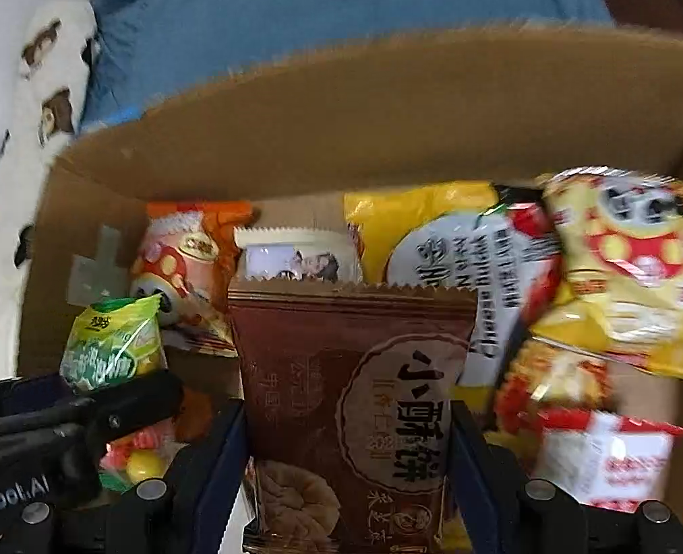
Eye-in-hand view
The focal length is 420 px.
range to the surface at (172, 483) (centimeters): 7.6
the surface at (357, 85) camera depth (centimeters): 13.6
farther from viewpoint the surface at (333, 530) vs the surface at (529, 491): surface at (333, 530)
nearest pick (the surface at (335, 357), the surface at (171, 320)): surface at (335, 357)
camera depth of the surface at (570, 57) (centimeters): 10.5
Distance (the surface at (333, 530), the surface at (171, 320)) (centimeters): 15.0
